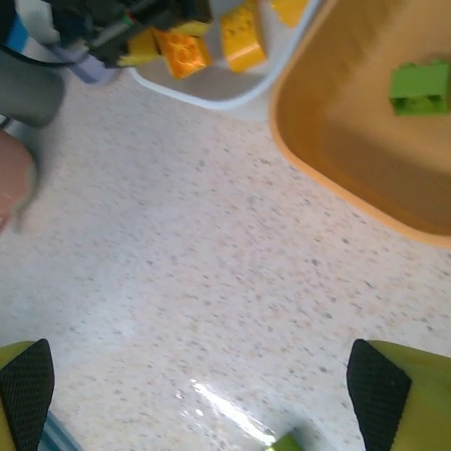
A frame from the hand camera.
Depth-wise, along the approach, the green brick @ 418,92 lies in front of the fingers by 0.175 m.
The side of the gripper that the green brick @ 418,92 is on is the right.
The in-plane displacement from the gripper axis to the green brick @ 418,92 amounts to 0.133 m to the right and 0.034 m up.
